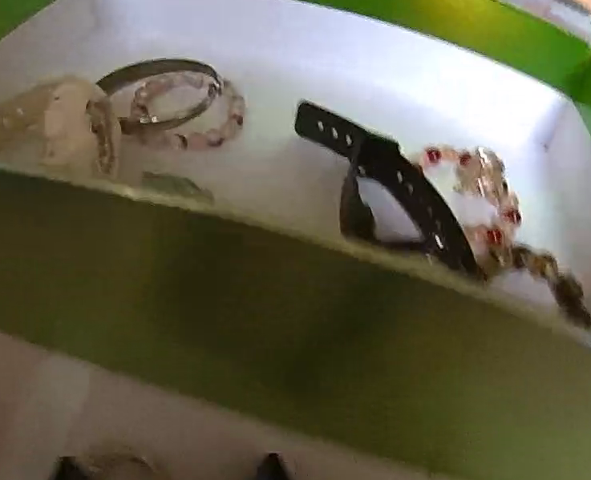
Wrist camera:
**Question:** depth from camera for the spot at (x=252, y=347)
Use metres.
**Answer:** About 0.098 m

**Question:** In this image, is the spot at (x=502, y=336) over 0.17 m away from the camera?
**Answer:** Nope

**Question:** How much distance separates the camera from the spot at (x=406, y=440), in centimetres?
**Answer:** About 11.2 cm

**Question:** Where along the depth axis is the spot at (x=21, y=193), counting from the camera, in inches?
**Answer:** About 3.1 in

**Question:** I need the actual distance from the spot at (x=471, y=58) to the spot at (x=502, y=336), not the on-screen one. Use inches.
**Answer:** About 8.0 in

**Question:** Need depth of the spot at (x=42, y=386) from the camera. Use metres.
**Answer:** About 0.119 m

